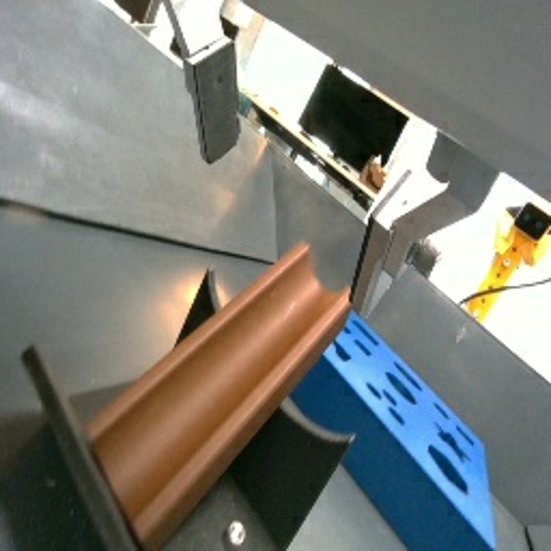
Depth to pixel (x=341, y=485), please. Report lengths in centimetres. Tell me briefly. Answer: The estimated depth of pixel (x=341, y=485) from the camera is 28.6 cm.
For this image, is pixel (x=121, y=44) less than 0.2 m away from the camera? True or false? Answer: false
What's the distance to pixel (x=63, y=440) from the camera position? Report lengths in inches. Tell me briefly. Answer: In this image, the depth of pixel (x=63, y=440) is roughly 5.1 in.
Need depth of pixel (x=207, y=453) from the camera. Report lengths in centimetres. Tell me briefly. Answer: Relative to the camera, pixel (x=207, y=453) sits at a depth of 14.7 cm.
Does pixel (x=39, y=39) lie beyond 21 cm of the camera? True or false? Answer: true
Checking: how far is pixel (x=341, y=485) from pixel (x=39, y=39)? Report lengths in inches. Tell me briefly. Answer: Pixel (x=39, y=39) lies at a distance from pixel (x=341, y=485) of about 16.3 in.
